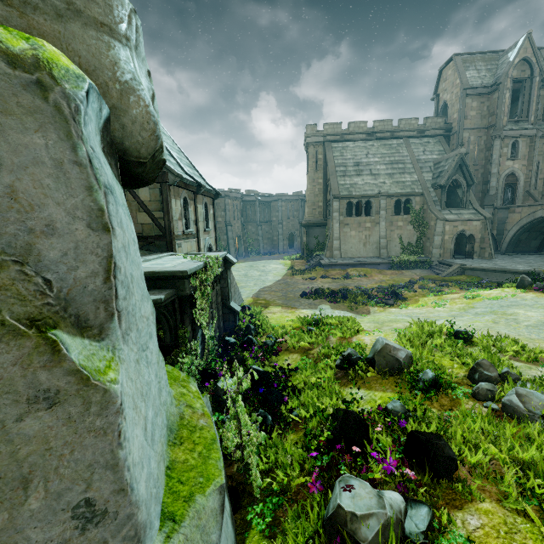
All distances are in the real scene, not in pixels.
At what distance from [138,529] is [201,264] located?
7601 mm

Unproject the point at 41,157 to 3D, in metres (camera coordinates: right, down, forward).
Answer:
(-1.84, -0.91, 2.17)

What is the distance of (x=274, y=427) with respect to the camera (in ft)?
19.7

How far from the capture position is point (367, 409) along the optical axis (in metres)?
5.90

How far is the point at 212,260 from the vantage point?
9.97m

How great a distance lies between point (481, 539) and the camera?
317 cm

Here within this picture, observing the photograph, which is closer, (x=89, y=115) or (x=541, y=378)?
(x=89, y=115)

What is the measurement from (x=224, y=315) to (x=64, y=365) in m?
11.6

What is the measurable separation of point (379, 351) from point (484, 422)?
2385 mm

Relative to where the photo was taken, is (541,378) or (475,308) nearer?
(541,378)

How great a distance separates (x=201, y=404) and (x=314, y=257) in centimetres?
2995

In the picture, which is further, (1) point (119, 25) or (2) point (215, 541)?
(1) point (119, 25)

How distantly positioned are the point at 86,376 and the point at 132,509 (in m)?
1.14

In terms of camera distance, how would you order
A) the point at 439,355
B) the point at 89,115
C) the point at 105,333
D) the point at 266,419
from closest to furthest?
the point at 105,333 < the point at 89,115 < the point at 266,419 < the point at 439,355

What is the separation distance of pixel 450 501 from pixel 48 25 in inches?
289

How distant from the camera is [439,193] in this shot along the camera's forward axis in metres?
27.6

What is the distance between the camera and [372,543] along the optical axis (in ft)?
9.83

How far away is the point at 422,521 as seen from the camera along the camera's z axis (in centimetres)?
330

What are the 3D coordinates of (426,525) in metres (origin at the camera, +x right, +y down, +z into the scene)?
(1.84, 3.03, 3.25)

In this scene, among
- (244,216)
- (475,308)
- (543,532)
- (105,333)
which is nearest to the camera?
(105,333)

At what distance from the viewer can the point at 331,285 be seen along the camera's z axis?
2219 centimetres

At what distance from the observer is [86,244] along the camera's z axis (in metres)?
2.34

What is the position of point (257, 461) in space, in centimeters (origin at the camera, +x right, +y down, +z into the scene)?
(-25, 321, 462)
